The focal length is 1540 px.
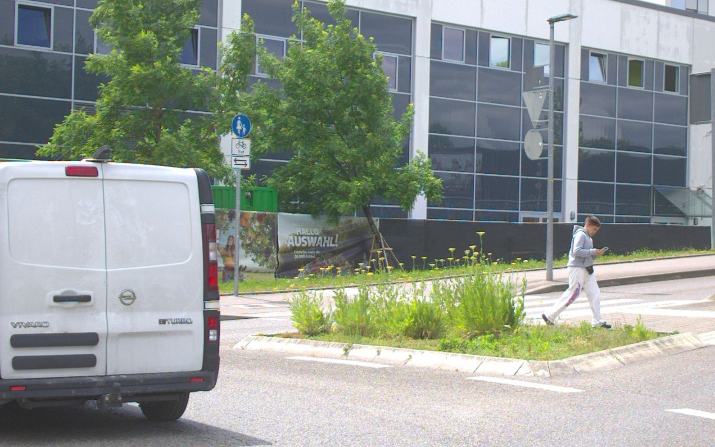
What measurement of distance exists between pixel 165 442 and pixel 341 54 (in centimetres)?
2743

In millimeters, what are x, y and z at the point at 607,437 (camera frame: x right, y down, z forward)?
(1818, 1544, 11194)

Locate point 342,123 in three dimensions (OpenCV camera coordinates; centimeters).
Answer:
(-36, -244, 3807)

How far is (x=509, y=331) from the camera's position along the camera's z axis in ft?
59.6

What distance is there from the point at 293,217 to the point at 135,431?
25.3 metres

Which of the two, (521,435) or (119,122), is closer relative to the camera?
(521,435)

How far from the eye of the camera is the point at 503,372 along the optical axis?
1556 cm

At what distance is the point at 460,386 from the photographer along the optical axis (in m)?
14.6

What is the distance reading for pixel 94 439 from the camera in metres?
10.9

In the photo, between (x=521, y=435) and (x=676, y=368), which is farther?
(x=676, y=368)

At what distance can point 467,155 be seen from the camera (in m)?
50.3

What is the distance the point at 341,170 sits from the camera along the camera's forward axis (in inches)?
1455

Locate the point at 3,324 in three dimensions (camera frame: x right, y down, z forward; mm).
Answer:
(-2307, 656, 10058)

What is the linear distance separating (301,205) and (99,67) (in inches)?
281

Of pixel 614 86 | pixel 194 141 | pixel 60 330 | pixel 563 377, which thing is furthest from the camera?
pixel 614 86

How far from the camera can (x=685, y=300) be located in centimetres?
2600

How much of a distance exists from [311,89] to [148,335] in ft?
89.6

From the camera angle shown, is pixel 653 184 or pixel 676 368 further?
pixel 653 184

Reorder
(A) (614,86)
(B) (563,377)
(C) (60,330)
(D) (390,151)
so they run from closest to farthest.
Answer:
(C) (60,330), (B) (563,377), (D) (390,151), (A) (614,86)

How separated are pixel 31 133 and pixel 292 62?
6.79 metres

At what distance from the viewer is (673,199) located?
193ft

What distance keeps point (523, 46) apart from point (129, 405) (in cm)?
4322

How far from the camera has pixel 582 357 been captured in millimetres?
16114
